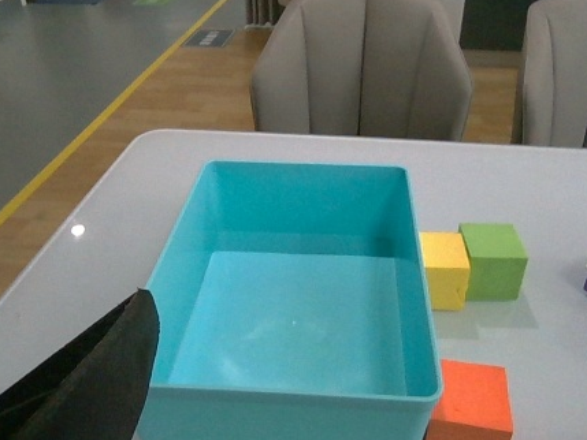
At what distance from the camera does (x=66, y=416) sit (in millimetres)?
74

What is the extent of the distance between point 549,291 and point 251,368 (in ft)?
1.110

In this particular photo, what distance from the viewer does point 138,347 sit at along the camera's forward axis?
0.094 m

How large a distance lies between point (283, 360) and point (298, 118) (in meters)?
0.598

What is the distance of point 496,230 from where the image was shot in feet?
1.909

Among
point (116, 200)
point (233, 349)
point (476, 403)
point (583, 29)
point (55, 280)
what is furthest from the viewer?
point (583, 29)

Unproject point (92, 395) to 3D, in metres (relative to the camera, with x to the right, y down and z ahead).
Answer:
(-0.029, 0.025, 0.080)

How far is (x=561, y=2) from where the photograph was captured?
942 millimetres

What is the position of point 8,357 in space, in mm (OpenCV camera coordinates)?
(-274, 132, 543)

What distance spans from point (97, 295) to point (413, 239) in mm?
348

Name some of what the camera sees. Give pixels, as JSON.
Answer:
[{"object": "turquoise bin", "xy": [200, 422]}]

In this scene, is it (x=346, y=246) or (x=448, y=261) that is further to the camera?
(x=346, y=246)

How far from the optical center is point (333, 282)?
615 millimetres

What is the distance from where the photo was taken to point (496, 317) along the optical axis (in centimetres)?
56.4

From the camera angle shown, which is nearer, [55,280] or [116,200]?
[55,280]

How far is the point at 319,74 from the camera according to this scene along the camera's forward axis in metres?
0.995

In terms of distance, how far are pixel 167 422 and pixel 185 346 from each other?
129 mm

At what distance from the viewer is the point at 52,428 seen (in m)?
0.071
